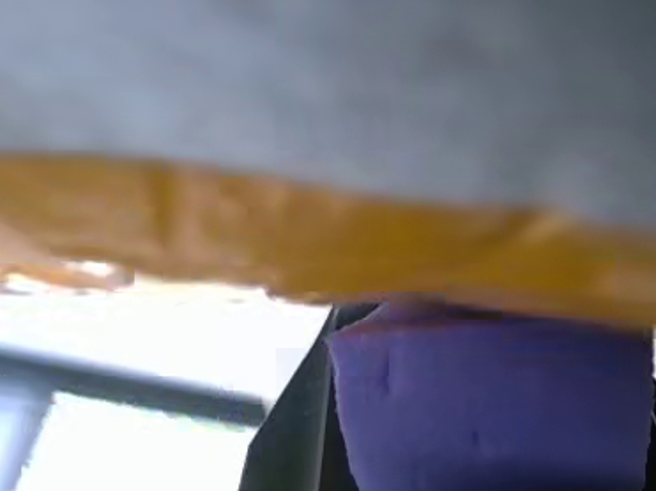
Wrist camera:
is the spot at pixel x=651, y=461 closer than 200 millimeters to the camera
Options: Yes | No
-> Yes
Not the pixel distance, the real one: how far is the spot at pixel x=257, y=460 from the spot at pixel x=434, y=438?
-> 18 millimeters
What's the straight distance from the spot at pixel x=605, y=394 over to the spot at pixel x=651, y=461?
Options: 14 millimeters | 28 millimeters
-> 14 millimeters
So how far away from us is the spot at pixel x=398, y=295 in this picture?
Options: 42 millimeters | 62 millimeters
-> 62 millimeters
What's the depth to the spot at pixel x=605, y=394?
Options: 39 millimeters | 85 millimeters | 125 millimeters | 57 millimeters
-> 57 millimeters
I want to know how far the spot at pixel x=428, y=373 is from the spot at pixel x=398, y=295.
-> 7 millimeters
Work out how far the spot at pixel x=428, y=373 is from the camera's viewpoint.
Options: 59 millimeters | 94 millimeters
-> 59 millimeters
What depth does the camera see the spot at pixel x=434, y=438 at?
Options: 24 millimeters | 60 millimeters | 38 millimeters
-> 60 millimeters
